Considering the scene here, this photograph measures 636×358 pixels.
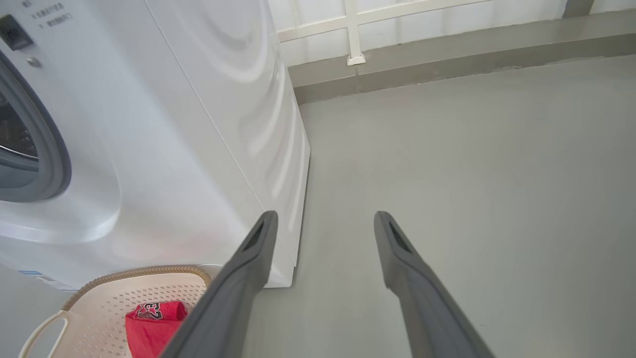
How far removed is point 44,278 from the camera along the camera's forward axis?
508mm

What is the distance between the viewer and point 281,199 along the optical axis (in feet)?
1.49

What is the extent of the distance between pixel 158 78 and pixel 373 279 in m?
0.44

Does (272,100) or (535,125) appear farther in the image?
(535,125)

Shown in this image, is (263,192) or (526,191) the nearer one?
(263,192)

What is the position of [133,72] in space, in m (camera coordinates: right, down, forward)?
(-0.137, -0.078, 0.179)

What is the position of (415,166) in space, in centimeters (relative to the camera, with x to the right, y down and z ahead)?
(25.3, -2.7, 62.6)

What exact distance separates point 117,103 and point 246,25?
0.837ft

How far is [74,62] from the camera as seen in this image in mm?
174

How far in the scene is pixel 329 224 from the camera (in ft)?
1.85

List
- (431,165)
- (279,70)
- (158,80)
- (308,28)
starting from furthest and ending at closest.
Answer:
(308,28), (431,165), (279,70), (158,80)

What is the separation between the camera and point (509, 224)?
1.508 feet

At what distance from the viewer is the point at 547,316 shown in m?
0.35

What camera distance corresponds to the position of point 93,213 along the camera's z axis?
1.123 feet

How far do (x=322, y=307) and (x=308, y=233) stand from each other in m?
0.16

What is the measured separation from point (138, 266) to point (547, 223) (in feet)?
2.43

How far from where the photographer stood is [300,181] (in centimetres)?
59.9

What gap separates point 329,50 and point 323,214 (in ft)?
2.50

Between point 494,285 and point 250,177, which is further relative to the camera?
point 494,285

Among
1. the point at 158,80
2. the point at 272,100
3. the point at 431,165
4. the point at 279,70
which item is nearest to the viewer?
the point at 158,80

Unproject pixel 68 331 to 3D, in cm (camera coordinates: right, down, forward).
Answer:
(-41.9, 26.2, 38.5)

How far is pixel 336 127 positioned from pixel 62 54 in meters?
0.72

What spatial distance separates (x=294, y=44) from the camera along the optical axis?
1019mm
